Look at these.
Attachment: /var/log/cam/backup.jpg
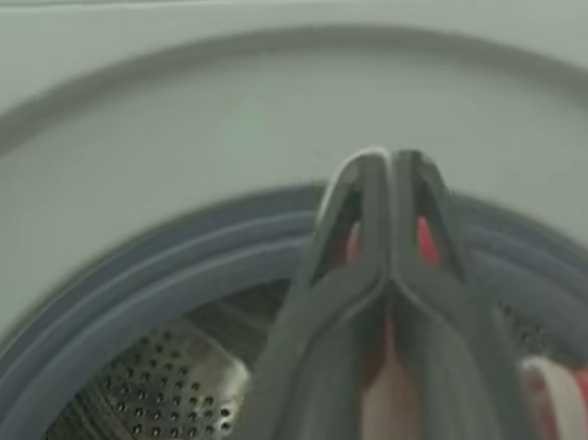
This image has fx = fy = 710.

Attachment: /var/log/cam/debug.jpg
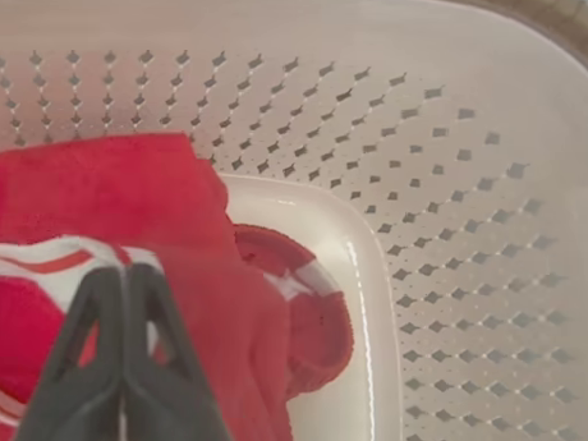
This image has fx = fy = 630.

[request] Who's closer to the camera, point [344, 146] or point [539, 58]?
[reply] Point [539, 58]
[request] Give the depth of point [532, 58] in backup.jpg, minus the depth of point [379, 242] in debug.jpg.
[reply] -7.4 centimetres
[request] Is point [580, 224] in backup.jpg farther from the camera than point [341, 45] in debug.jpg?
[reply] Yep
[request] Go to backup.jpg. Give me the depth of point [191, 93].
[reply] Approx. 27.2 centimetres
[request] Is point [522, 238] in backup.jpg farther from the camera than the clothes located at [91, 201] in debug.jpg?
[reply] Yep
